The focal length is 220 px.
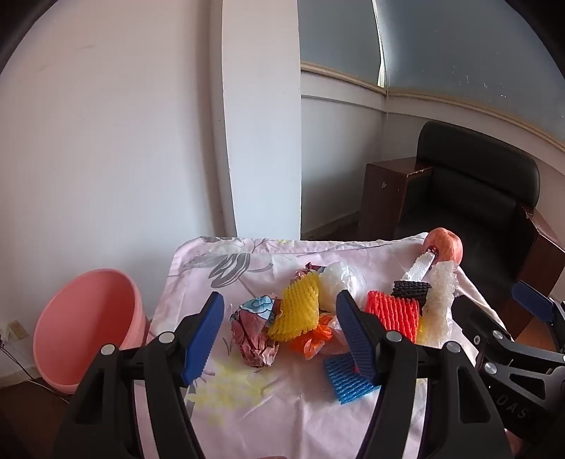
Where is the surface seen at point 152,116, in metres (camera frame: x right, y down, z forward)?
(-0.363, -0.347, 0.462)

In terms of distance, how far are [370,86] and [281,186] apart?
0.969 meters

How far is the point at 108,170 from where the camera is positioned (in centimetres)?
44.4

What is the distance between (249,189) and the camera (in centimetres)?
64.9

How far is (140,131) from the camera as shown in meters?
0.461

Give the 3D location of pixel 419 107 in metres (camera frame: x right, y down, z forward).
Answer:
(0.883, -0.846, 0.986)

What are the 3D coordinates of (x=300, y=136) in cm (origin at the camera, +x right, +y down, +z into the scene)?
(6.6, -34.8, 67.7)

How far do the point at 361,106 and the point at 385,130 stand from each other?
35.1 cm

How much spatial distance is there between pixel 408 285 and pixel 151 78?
75.3 centimetres

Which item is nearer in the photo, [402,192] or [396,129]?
[402,192]

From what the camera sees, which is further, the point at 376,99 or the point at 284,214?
the point at 376,99

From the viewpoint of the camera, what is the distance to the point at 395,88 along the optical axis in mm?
1064

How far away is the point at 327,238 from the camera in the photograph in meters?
1.325

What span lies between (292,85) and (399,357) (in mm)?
735

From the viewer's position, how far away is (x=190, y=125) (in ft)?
1.791

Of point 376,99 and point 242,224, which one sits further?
point 376,99

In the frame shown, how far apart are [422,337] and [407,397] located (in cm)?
19.6

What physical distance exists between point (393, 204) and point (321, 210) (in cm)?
58.3

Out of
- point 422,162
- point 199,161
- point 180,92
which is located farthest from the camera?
point 422,162

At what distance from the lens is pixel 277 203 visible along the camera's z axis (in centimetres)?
74.3

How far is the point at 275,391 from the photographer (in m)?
0.179

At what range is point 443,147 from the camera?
2.819 feet

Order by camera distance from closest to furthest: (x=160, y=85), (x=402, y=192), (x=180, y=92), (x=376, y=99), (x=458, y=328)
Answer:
(x=458, y=328) < (x=160, y=85) < (x=180, y=92) < (x=402, y=192) < (x=376, y=99)
